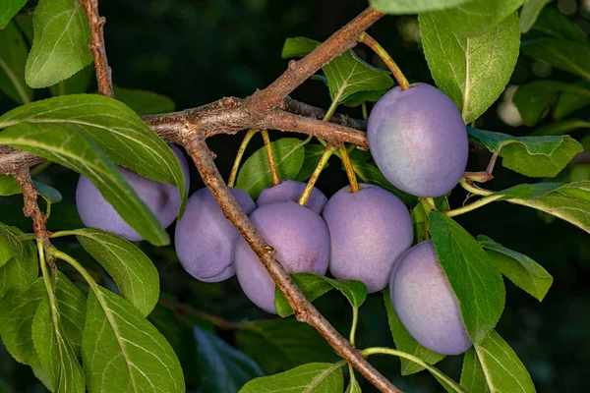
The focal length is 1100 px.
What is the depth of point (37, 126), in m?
0.37
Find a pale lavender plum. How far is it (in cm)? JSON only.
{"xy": [428, 302], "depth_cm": 42.0}
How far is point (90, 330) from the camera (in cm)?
43.6
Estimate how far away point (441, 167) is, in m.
0.40
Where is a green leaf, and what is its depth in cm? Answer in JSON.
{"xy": [468, 275], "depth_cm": 39.6}
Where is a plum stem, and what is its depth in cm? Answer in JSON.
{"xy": [316, 175], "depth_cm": 44.1}
